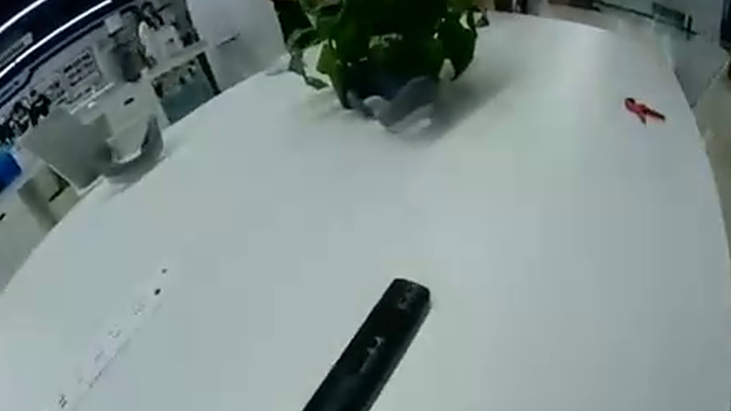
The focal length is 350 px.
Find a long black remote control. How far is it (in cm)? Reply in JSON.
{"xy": [356, 380], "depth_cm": 25.4}
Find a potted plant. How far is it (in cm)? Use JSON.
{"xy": [389, 27], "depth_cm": 45.8}
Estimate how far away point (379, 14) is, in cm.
43.9
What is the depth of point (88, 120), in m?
1.524
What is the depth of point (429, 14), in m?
0.450
